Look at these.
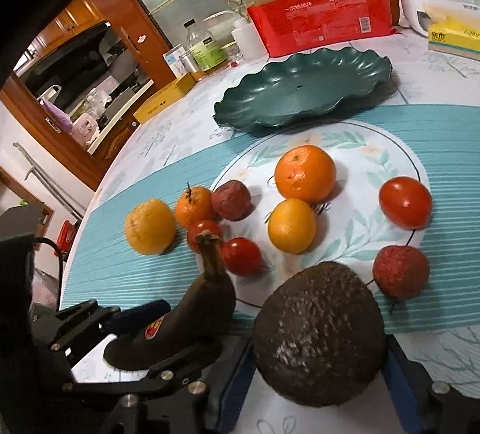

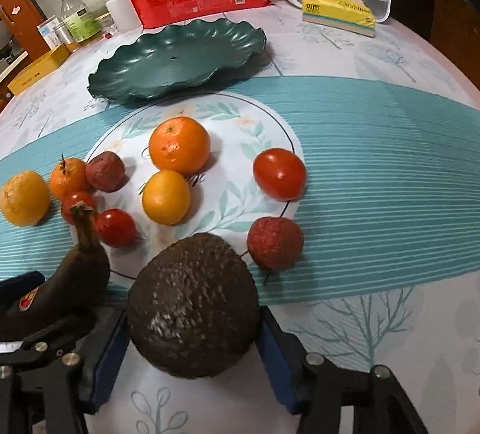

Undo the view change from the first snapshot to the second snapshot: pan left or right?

left

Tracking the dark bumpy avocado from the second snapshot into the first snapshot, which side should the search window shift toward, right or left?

right

